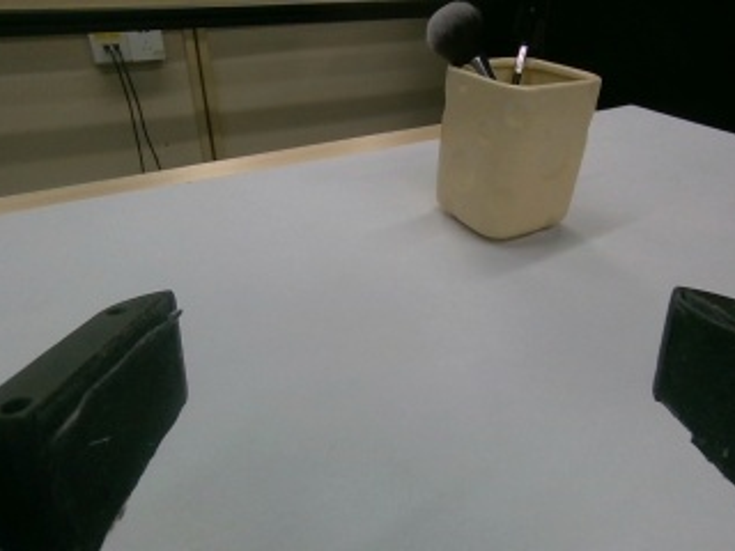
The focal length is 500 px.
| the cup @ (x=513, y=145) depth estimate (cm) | 31.3 |
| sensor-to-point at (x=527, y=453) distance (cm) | 20.8 |
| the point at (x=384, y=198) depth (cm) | 41.4 |
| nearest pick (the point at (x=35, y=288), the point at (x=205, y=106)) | point at (x=35, y=288) |
